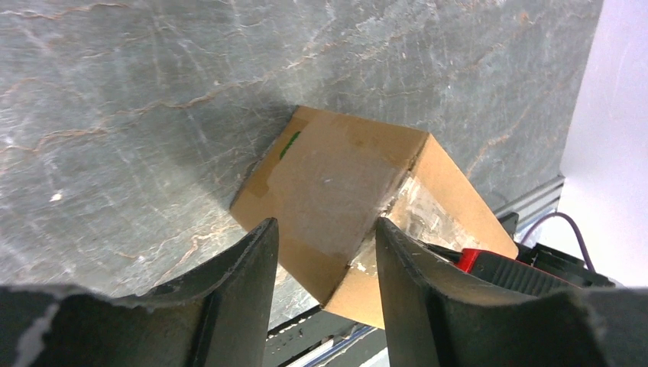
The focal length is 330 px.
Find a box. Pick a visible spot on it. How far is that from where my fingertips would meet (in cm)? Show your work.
Where the fingertips would meet: pixel (324, 226), depth ≈ 14.9 cm
Box: pixel (349, 170), depth ≈ 17.4 cm
Forward = object depth - fingertip depth = 17.4 - 14.9 = 2.5 cm
Right of the fingertips ≈ 1.3 cm
Down from the fingertips ≈ -2.6 cm
Total distance = sqrt(forward^2 + right^2 + down^2) = sqrt(2.5^2 + 1.3^2 + (-2.6)^2) = 3.8 cm
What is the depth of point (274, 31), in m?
0.215
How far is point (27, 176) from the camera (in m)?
0.162
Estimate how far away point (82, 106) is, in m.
0.166
